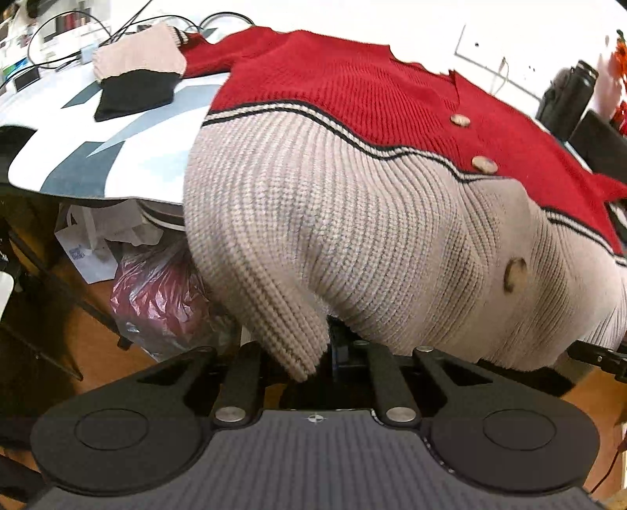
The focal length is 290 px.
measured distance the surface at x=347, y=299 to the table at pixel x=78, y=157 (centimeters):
22.7
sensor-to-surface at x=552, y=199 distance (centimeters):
21.8
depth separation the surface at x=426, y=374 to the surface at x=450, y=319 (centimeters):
7.4
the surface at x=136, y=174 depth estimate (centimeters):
15.3
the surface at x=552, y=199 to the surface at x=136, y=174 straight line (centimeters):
36.0
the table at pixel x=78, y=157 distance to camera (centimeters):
16.3
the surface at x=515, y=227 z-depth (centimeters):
15.6
